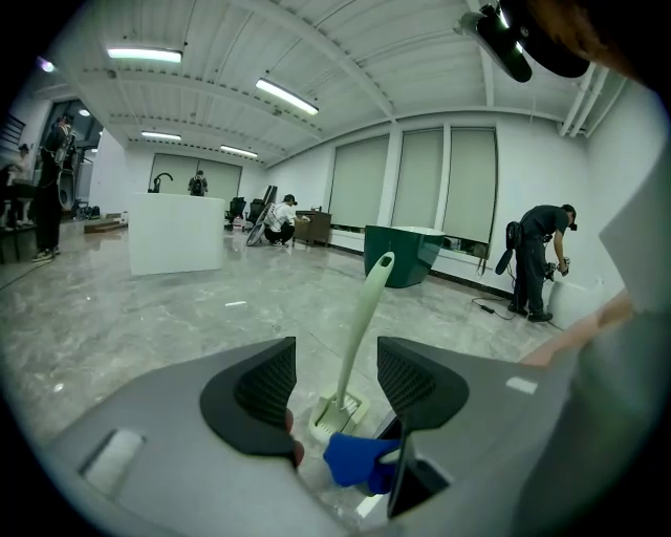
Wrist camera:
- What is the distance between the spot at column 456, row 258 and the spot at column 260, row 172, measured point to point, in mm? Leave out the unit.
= 6945
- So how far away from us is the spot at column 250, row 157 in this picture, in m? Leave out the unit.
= 4.920
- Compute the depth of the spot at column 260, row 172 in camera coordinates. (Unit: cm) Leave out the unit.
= 545.1
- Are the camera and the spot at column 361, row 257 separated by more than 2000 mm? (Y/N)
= Y
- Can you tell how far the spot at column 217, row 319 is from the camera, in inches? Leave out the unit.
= 22.1
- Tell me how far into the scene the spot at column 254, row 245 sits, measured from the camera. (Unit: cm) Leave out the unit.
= 237.7
